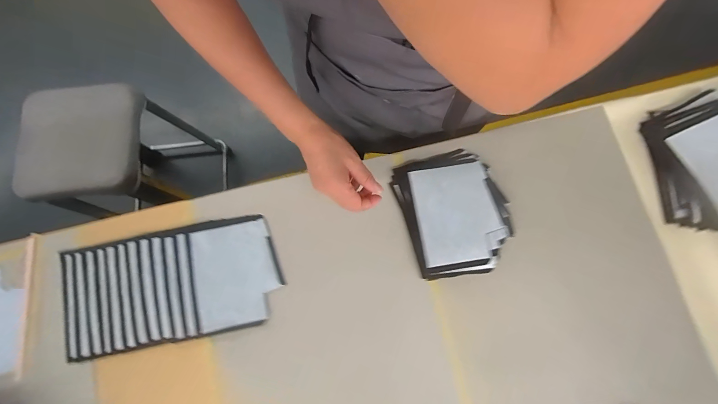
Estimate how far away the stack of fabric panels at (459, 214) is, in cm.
50.1
